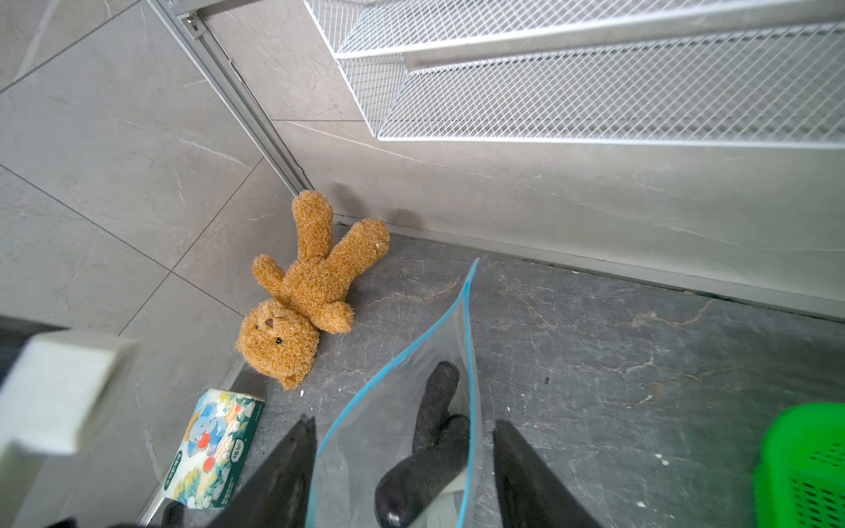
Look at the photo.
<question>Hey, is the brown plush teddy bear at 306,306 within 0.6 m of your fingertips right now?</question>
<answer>Yes</answer>
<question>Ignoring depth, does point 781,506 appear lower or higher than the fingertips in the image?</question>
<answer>Lower</answer>
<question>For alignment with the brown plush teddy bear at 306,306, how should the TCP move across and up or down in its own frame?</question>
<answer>Left 0.173 m, down 0.194 m</answer>
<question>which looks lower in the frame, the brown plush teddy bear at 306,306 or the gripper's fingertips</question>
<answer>The gripper's fingertips</answer>
